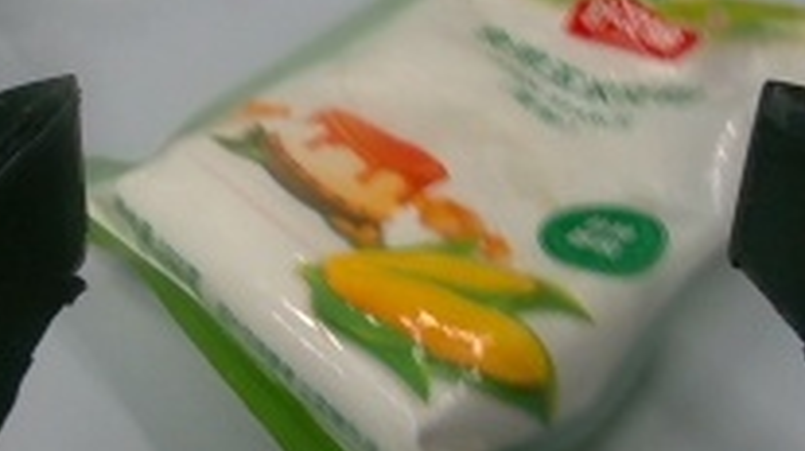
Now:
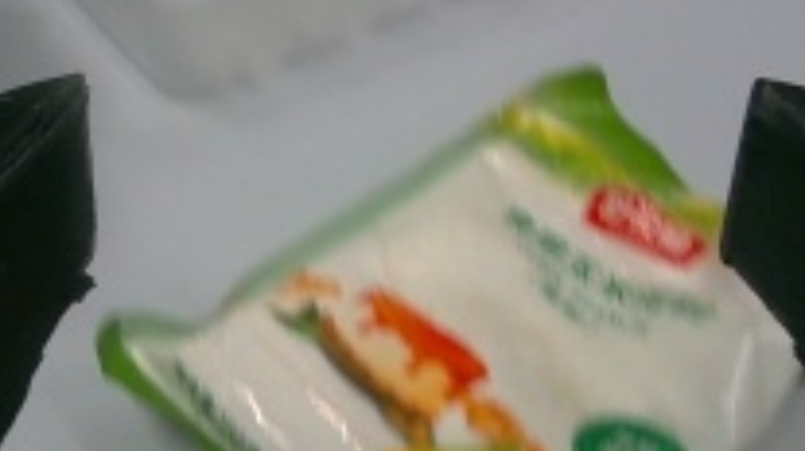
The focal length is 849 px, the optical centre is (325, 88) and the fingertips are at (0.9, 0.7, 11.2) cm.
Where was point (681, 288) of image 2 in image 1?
[669, 79]
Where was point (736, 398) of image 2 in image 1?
[722, 173]
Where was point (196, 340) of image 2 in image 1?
[136, 174]
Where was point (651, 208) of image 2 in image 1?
[638, 9]
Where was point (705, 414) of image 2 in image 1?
[689, 192]
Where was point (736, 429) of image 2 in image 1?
[722, 202]
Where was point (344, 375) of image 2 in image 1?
[289, 189]
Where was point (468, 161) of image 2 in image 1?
out of view
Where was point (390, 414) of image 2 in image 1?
[337, 220]
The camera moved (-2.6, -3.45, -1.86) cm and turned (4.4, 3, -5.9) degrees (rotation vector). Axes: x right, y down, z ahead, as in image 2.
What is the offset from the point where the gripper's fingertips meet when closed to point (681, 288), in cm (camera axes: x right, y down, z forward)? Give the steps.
Match in image 1: (669, 79)
Lens distortion: small
Without the rotation = (669, 79) rotated by (-4.4, -3, 5.9) degrees = (615, 176)
Shift in y = 176 − 288 = -112 px
Pixels from centre = 176 − 88 = 88 px
Depth = (focal length × move down − pixels from centre × move ahead) / shift = (849 × (-3.45) − 88 × (-1.86)) / (-112) = (-2929.05 − (-163.68)) / (-112) = -2765.37 / (-112) = 24.7 cm
Right of the camera ≈ 10.5 cm
Down from the camera ≈ 5.9 cm
Offset = (right, down, depth) − fingertips = (10.5, 5.9, 24.7) − (0.9, 0.7, 11.2) = (9.6, 5.2, 13.5) cm
If I closed now, would that point be between the fingertips? no
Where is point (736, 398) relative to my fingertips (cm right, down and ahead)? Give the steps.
Match in image 1: (722, 173)
Lens distortion: small
Without the rotation = (722, 173) rotated by (-4.4, -3, 5.9) degrees = (660, 275)
Shift in y = 275 − 398 = -123 px
Pixels from centre = 275 − 88 = 187 px
Depth = (focal length × move down − pixels from centre × move ahead) / shift = (849 × (-3.45) − 187 × (-1.86)) / (-123) = (-2929.05 − (-347.82)) / (-123) = -2581.23 / (-123) = 21.0 cm
Right of the camera ≈ 10.3 cm
Down from the camera ≈ 7.8 cm
Offset = (right, down, depth) − fingertips = (10.3, 7.8, 21.0) − (0.9, 0.7, 11.2) = (9.4, 7.1, 9.8) cm
If I closed now, would that point be between the fingertips? no
